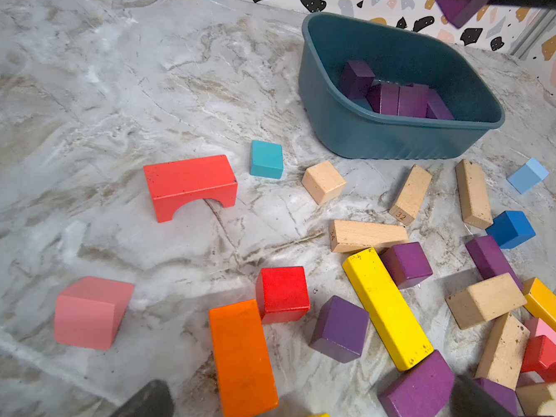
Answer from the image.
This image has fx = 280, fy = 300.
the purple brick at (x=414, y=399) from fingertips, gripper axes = 7 centimeters to the right, 9 centimeters down and 6 centimeters forward
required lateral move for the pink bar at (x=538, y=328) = right
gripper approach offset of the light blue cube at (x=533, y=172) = 29 centimeters
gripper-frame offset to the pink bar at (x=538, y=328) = 21 centimeters to the right, 10 centimeters down and 13 centimeters forward
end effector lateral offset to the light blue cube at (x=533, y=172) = 29 centimeters to the right
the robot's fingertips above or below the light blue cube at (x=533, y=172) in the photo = below
